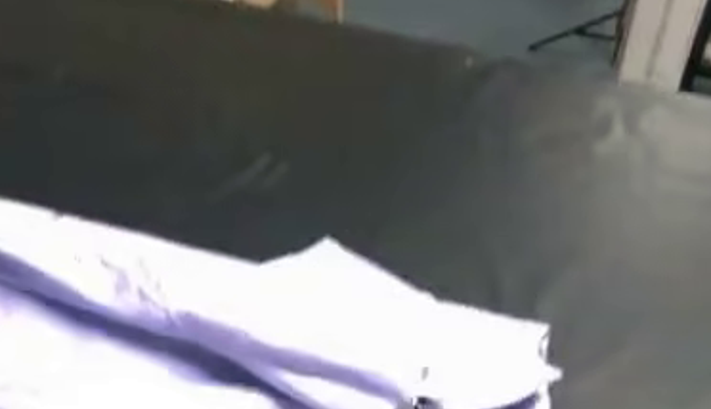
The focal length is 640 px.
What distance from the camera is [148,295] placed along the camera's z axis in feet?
1.029

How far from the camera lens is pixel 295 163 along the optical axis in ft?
1.468

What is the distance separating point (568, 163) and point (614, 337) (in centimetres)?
15.8

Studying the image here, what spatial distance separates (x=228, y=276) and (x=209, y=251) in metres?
0.050

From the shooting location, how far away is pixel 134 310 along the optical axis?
313 millimetres

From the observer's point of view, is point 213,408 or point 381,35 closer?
point 213,408

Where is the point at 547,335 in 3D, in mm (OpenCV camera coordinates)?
(100, 68, 321)

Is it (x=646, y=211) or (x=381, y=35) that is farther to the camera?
(x=381, y=35)

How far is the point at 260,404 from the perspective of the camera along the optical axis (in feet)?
0.929

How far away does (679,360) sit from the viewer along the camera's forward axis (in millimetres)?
309

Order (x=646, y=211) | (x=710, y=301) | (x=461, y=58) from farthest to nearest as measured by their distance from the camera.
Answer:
1. (x=461, y=58)
2. (x=646, y=211)
3. (x=710, y=301)

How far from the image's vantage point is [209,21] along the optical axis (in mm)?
632

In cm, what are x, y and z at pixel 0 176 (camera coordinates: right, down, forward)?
(-23.8, -1.8, 44.1)

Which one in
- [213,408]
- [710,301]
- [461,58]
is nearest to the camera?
[213,408]

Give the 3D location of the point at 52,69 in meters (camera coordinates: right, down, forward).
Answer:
(-0.255, -0.112, 0.559)

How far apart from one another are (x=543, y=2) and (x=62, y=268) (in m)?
2.687

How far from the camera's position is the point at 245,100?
51.6 centimetres

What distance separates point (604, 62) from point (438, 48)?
1.852 meters

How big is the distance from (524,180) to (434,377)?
0.635 feet

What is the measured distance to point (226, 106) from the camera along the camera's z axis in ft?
1.668

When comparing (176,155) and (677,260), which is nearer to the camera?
(677,260)

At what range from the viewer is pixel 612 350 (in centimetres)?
31.4

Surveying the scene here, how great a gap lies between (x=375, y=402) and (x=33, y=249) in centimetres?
19.8
